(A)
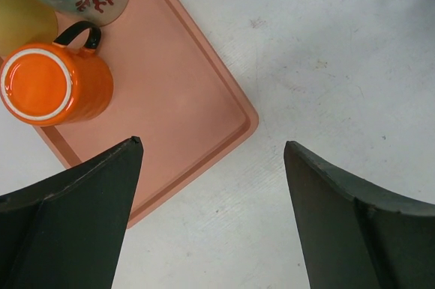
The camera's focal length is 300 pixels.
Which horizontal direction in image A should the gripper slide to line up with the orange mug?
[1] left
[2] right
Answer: 1
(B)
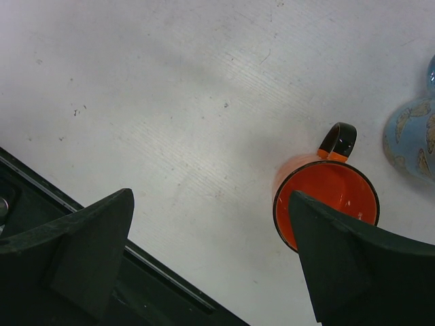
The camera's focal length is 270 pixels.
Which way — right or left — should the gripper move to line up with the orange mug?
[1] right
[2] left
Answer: 1
